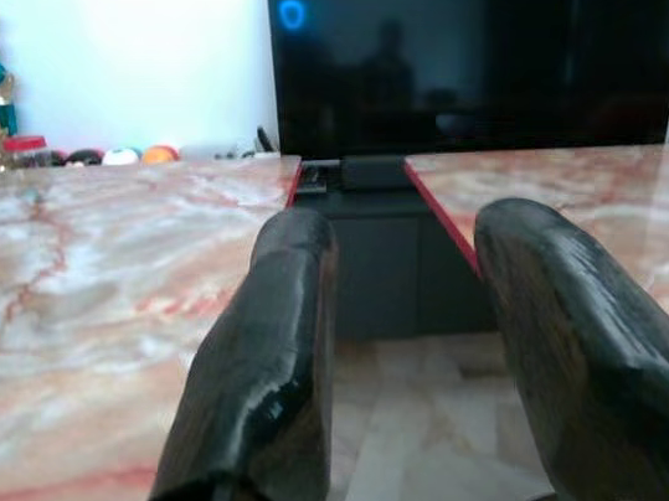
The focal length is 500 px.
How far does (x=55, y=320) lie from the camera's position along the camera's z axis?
1.081 ft

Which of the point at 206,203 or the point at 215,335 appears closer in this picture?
the point at 215,335

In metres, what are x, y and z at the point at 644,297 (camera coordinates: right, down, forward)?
(0.042, 0.006, 0.065)

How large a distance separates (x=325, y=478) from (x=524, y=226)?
1.96 inches

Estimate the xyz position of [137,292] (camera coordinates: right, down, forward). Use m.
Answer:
(-0.142, 0.030, 0.365)

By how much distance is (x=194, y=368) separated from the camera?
0.07m

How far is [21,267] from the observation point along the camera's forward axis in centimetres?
42.2

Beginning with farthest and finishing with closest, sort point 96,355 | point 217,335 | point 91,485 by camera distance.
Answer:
1. point 96,355
2. point 91,485
3. point 217,335

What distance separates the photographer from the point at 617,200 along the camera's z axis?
56.4 cm

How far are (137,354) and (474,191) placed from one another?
0.47 m

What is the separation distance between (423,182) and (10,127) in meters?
1.32

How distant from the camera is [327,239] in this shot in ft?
0.30

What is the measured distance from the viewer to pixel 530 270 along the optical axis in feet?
0.24

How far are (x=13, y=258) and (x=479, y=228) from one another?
0.47 meters

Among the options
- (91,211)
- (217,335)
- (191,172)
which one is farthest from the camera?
(191,172)

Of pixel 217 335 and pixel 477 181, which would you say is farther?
pixel 477 181

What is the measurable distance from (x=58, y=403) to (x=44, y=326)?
0.311ft

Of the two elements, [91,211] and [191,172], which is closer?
[91,211]

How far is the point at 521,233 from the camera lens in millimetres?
78

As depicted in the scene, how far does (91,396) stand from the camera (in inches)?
9.93

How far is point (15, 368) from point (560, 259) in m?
0.30

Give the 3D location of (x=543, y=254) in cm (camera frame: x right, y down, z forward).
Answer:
(3.0, 0.1, 7.1)

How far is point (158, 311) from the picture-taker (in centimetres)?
33.5
